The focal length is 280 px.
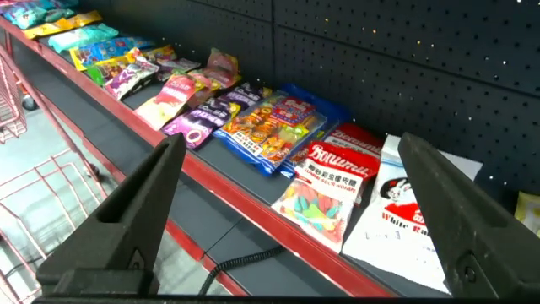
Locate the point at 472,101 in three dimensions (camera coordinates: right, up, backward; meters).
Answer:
(0.327, 0.085, -0.452)

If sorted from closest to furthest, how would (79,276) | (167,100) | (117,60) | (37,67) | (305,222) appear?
(79,276) < (305,222) < (167,100) < (117,60) < (37,67)

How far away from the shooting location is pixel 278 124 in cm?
56.9

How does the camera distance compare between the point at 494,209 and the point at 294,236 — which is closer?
the point at 494,209

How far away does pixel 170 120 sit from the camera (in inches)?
25.41

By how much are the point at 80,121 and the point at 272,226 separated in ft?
4.109

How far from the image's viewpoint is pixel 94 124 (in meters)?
1.269

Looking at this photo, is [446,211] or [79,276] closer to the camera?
[79,276]

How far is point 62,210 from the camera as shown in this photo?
1050 millimetres

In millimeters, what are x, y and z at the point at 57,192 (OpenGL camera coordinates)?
(-849, -155, -1097)

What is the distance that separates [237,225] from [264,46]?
0.547m

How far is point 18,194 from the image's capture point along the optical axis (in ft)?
3.613

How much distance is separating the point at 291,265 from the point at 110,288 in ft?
2.638

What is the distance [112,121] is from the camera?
1.279m

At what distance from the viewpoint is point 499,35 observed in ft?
1.264

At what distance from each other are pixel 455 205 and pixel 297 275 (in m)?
0.772

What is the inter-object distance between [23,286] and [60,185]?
40.1 cm

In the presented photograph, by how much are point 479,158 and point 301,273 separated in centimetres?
52.6

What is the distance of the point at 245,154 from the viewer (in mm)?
522

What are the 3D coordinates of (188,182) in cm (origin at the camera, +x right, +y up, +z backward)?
(-30.2, -10.6, -101.1)

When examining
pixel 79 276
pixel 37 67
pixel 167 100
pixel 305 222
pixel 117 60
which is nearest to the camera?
pixel 79 276

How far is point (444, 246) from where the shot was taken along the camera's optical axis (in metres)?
0.094
